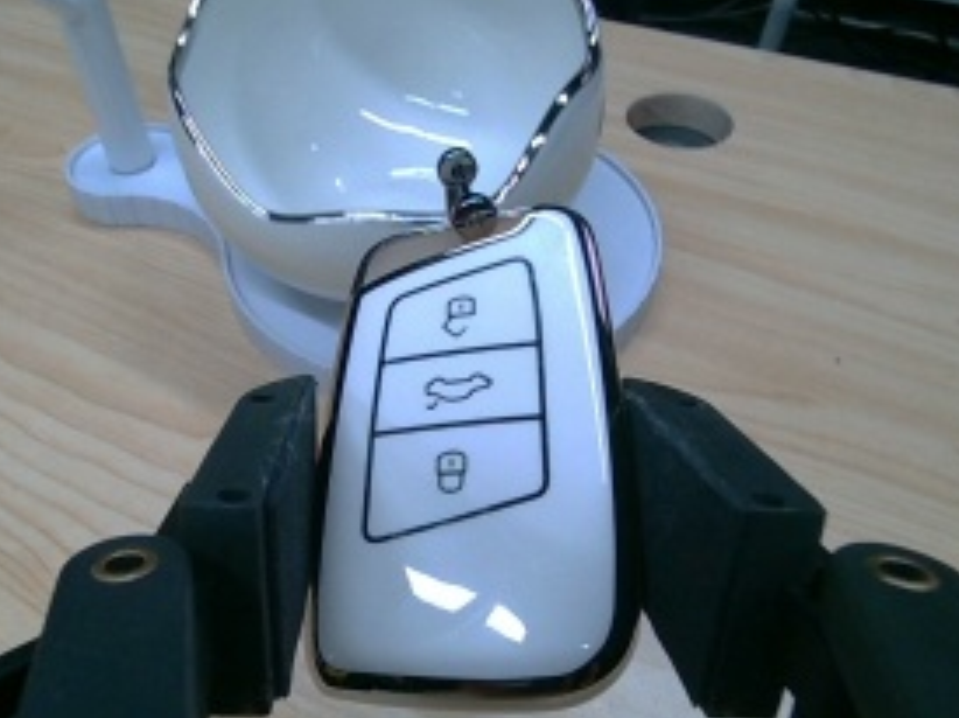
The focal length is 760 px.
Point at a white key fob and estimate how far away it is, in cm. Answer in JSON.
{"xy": [470, 600], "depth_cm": 8.6}
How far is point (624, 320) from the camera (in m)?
0.262
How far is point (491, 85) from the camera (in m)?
0.275
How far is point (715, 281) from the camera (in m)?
0.291
